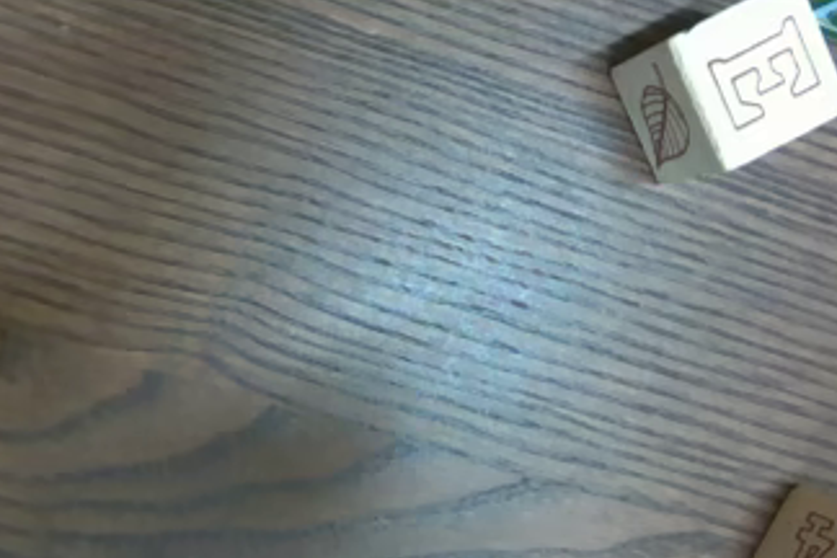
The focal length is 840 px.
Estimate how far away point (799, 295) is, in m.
0.208
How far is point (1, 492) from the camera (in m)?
0.199
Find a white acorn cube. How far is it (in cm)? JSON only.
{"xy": [732, 89], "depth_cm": 17.2}
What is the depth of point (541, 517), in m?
0.209
